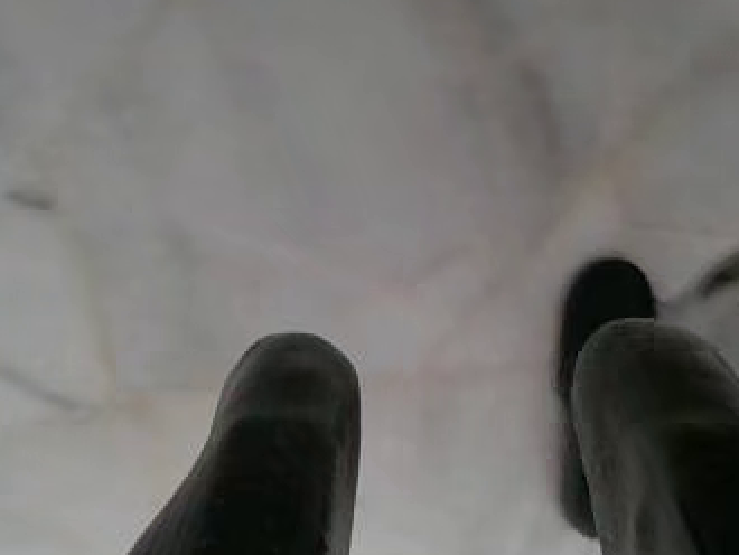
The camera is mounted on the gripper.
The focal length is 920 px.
More than 3 centimeters between the camera and point (251, 542)?
Answer: Yes.
More than 80 centimeters between the camera and point (545, 262)?
Answer: No.
More than 100 centimeters between the camera and point (487, 269)?
Answer: No.
More than 29 centimeters between the camera and point (699, 108)?
Answer: Yes.
